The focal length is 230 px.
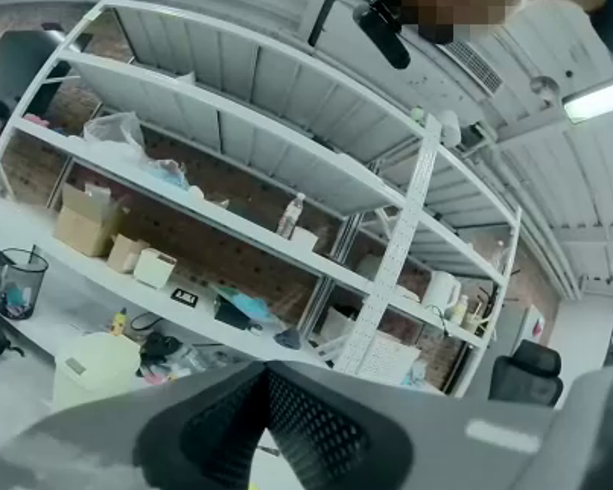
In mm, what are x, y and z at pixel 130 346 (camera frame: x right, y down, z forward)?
(-647, 394, 661)

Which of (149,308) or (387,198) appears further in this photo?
(387,198)

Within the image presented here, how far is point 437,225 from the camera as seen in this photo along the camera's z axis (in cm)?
113.9

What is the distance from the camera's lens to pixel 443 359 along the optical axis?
2.098 metres

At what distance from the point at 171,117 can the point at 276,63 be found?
654mm

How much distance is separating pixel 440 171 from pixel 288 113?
1030 millimetres

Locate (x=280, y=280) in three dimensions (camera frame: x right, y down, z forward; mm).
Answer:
(-170, 243, 1535)

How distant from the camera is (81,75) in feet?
2.334

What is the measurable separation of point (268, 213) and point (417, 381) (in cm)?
140.3

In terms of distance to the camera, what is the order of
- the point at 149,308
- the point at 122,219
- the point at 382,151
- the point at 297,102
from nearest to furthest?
the point at 149,308 → the point at 122,219 → the point at 297,102 → the point at 382,151

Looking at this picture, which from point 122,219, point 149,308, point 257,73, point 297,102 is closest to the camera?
point 149,308

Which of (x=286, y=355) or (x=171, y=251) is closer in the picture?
(x=286, y=355)

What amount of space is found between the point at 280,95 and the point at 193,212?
0.900 m

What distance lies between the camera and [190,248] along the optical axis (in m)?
1.336

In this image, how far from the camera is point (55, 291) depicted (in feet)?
2.677

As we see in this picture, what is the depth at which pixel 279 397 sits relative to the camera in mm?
97

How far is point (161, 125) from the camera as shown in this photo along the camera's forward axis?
1.178 m

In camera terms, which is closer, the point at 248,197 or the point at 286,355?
the point at 286,355

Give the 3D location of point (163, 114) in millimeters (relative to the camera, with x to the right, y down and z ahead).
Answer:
(-775, -752, 1026)

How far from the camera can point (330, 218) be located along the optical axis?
1.649 meters

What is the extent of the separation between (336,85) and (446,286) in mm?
1256

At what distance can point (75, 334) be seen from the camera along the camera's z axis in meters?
0.702

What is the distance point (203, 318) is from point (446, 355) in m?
2.386
